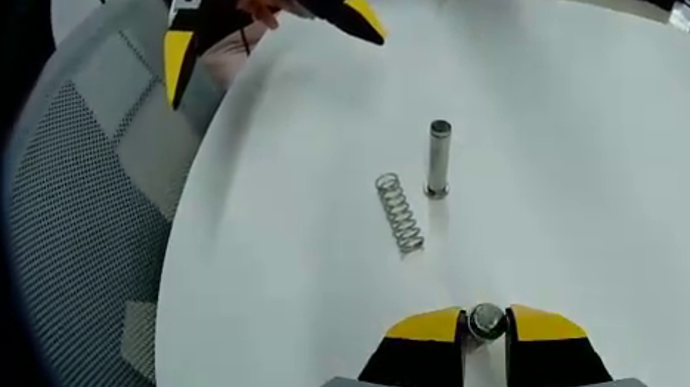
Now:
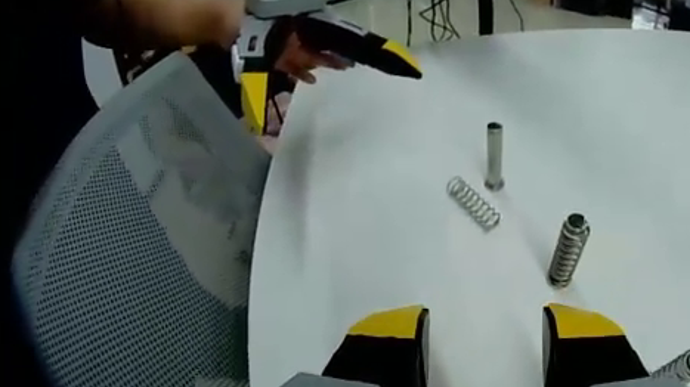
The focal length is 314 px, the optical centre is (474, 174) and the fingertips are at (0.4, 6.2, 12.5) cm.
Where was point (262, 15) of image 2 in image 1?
out of view
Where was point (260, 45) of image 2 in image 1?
out of view
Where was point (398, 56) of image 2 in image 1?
[360, 15]
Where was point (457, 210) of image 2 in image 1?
[383, 212]
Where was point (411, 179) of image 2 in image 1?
[346, 159]
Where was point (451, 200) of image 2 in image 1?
[379, 197]
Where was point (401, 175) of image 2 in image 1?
[337, 150]
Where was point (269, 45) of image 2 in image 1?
out of view
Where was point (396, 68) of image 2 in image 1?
[356, 29]
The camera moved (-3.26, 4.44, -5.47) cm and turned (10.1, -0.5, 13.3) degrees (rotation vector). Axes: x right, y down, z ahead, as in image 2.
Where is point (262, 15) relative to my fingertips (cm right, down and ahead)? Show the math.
Same point in image 1: out of view, so can't triangulate
Estimated depth ≈ 18.7 cm
Right of the camera ≈ -17.2 cm
Down from the camera ≈ -12.9 cm
From the fingertips = (right, down, depth) - fingertips = (-17.2, -12.9, 18.7) - (0.4, 6.2, 12.5) = (-17.6, -19.1, 6.2) cm
Between the fingers? no
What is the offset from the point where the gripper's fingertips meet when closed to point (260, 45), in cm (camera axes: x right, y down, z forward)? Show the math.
Same point in image 1: out of view, so can't triangulate
Estimated depth ≈ 18.5 cm
Right of the camera ≈ -16.5 cm
Down from the camera ≈ -9.9 cm
From the fingertips = (right, down, depth) - fingertips = (-16.5, -9.9, 18.5) - (0.4, 6.2, 12.5) = (-16.9, -16.1, 6.0) cm
Between the fingers? no
